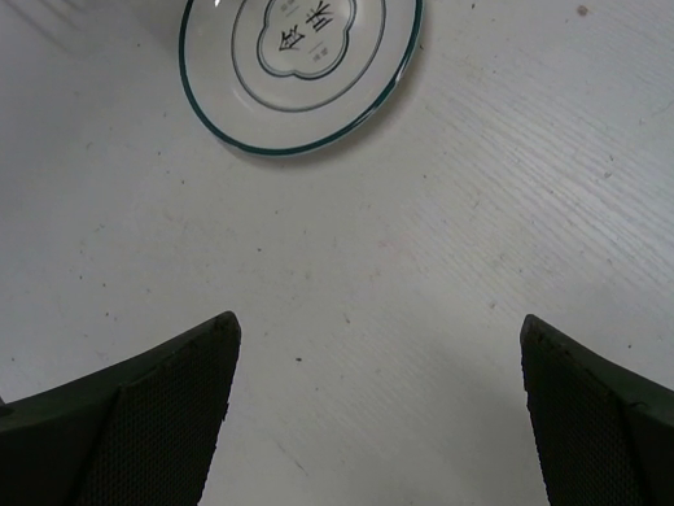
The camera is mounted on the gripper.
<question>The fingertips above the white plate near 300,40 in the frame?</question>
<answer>No.</answer>
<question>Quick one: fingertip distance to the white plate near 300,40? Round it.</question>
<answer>27 cm, roughly.</answer>
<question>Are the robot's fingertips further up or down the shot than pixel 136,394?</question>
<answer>In the shot, the robot's fingertips appear further up.</answer>
